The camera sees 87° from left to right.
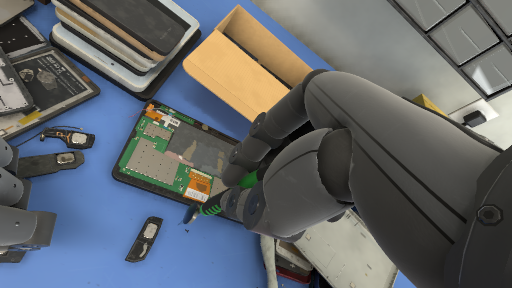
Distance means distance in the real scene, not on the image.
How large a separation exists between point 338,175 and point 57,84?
30.8 cm

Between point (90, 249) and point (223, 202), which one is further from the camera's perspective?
point (90, 249)

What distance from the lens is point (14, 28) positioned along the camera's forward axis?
0.28 meters

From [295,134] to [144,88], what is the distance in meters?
0.23

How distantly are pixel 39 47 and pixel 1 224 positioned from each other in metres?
0.24

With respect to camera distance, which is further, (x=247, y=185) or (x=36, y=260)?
(x=36, y=260)

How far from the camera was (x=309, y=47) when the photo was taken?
0.68m

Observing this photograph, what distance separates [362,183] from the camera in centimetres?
7.2

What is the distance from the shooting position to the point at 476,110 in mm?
712

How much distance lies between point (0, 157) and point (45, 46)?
7.63 inches

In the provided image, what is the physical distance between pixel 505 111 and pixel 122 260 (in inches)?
35.99

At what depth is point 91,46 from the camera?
306 mm

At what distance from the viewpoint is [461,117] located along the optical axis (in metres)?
0.74

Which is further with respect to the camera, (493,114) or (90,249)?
(493,114)

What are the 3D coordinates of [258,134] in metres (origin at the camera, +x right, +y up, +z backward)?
(0.001, 0.006, -0.162)

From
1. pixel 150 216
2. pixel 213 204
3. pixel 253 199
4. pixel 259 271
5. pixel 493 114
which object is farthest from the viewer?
pixel 493 114

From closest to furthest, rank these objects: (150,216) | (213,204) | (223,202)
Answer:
(223,202) < (213,204) < (150,216)

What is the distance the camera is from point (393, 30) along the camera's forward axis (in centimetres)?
61.3

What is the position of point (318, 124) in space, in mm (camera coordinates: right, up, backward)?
(25, 8, -109)

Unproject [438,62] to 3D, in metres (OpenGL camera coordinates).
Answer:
(0.433, 0.193, -0.647)

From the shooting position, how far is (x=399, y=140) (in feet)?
0.23

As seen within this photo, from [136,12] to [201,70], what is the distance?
0.10 metres

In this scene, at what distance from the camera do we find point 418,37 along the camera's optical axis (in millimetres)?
613
